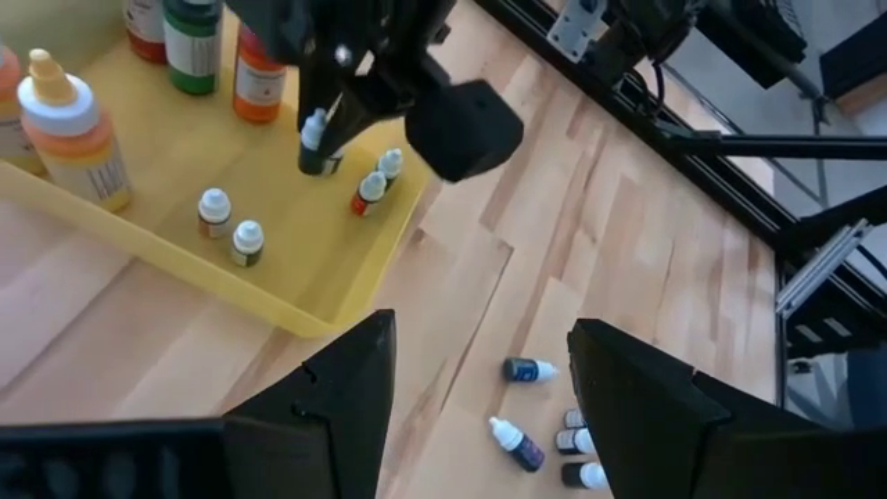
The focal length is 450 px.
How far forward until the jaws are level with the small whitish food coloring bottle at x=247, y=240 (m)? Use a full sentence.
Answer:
The approach depth from the fingertips to the small whitish food coloring bottle at x=247, y=240 is about 0.16 m.
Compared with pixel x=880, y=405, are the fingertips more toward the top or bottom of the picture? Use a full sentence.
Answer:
The fingertips are closer to the top edge than pixel x=880, y=405.
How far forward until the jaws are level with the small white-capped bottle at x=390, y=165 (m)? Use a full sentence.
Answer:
The approach depth from the fingertips to the small white-capped bottle at x=390, y=165 is about 0.26 m.
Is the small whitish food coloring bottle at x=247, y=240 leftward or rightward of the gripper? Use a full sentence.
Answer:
With respect to the fingers, the small whitish food coloring bottle at x=247, y=240 is located on the left.
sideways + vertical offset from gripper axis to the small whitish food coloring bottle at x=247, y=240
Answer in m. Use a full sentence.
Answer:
The in-plane displacement from the gripper axis to the small whitish food coloring bottle at x=247, y=240 amounts to 0.13 m to the left and 0.03 m down.
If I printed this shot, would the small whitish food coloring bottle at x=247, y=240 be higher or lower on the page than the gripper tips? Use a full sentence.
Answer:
The small whitish food coloring bottle at x=247, y=240 is higher in the shot.
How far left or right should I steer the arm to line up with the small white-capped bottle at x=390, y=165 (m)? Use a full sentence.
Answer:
Lining my fingers up with the small white-capped bottle at x=390, y=165 takes a sideways move of 0.06 m to the left.
